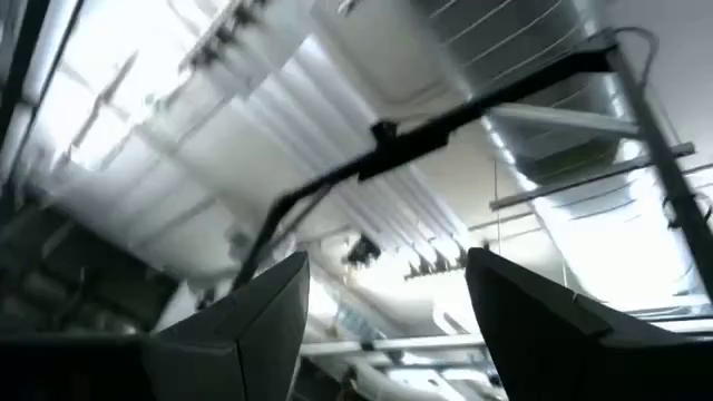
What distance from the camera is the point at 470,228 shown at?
1469 millimetres

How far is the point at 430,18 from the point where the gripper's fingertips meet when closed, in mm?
886

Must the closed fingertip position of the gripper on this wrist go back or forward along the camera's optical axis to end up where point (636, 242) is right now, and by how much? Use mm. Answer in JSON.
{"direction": "forward", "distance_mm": 849}

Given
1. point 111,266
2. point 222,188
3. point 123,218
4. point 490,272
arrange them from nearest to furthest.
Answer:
point 490,272
point 222,188
point 123,218
point 111,266

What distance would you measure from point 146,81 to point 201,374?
1791mm

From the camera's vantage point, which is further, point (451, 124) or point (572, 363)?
point (451, 124)

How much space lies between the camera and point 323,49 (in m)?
1.17

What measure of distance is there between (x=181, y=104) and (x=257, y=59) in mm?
513

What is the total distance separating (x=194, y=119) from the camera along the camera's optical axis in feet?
5.28

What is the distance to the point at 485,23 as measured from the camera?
0.82 m

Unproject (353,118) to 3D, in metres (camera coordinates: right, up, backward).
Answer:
(-0.019, 0.314, -1.329)

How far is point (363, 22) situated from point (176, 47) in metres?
0.74

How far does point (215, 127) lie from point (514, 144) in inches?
49.61

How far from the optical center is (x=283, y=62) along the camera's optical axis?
125.1cm

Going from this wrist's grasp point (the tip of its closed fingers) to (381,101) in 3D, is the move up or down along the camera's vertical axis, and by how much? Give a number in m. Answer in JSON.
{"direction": "up", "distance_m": 0.369}

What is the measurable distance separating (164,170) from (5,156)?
3.305ft

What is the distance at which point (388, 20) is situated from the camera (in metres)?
1.04

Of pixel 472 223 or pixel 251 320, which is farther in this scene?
pixel 472 223

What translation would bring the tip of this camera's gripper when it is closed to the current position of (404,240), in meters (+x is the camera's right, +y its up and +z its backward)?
(0.196, -0.143, -1.509)

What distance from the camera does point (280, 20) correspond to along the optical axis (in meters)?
1.14

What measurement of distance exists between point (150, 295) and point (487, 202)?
306.1 centimetres

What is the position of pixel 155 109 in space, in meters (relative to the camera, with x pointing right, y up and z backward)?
(-0.928, 0.429, -1.632)

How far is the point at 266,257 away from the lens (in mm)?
995

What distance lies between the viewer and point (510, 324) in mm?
81

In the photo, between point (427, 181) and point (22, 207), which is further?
point (22, 207)

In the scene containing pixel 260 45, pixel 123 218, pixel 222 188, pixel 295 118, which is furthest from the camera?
pixel 123 218

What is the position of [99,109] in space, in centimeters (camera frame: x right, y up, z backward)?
(-126.5, 46.0, -174.1)
